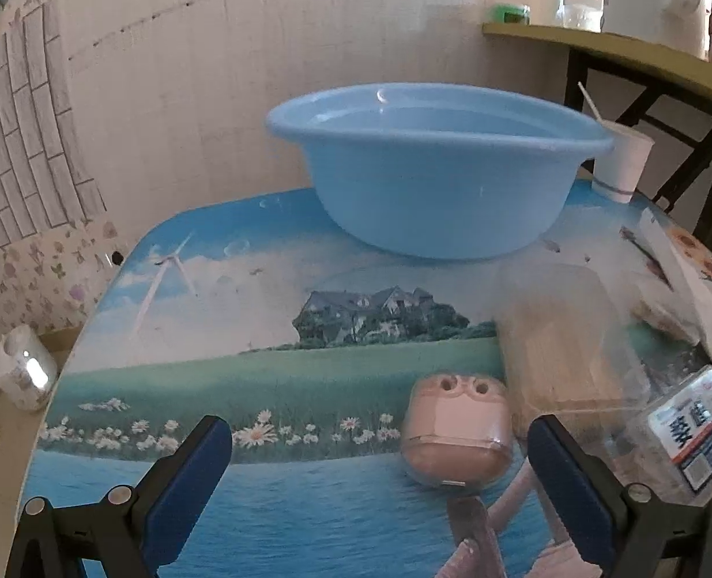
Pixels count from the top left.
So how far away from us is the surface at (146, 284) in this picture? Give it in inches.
9.7 inches
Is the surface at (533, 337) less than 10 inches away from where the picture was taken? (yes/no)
Yes
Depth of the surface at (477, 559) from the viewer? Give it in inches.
3.6 inches
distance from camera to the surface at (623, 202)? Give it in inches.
12.2 inches
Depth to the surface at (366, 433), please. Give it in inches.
5.5 inches
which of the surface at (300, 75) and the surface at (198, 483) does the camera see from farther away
The surface at (300, 75)
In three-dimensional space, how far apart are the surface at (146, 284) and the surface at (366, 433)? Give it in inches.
8.3 inches
